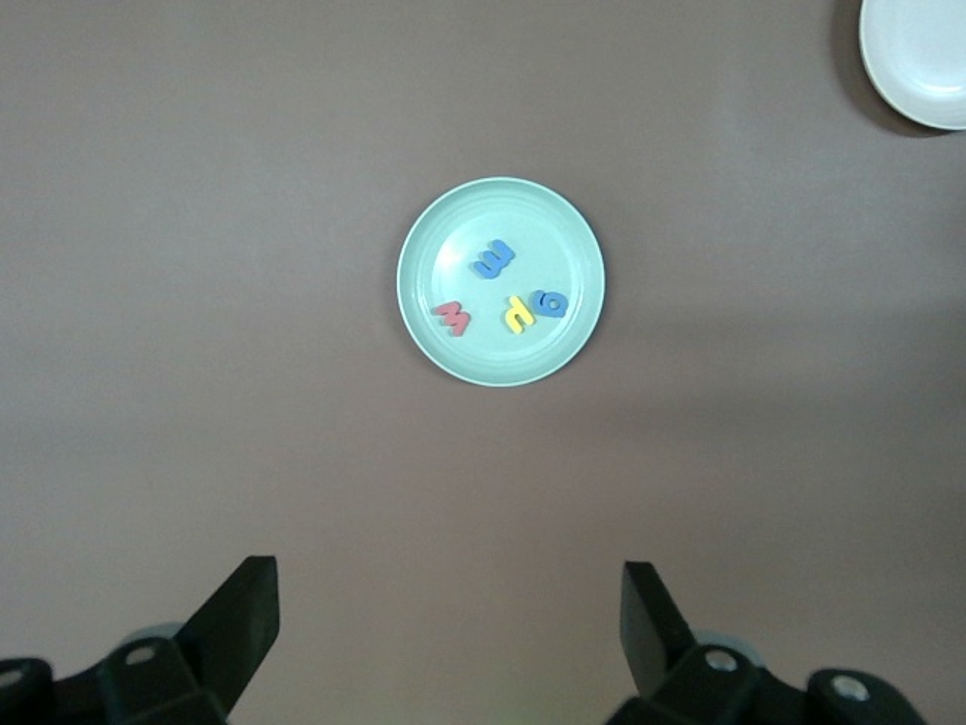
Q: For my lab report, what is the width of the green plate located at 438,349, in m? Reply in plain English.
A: It's about 0.200 metres across.
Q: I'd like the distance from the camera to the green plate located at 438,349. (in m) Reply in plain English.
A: It's 0.584 metres away.
